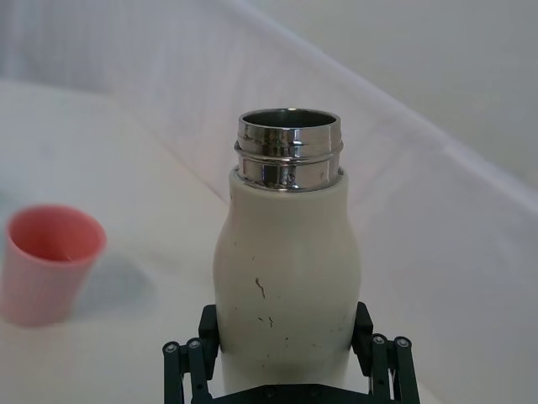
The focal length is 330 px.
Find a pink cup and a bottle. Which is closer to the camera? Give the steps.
Pink cup: pixel (50, 263), depth ≈ 22.8 cm
Bottle: pixel (286, 279), depth ≈ 12.1 cm
Comparison: 12.1 < 22.8
Answer: bottle
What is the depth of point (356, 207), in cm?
49.6
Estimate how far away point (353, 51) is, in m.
0.48
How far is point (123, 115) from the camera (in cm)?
67.7
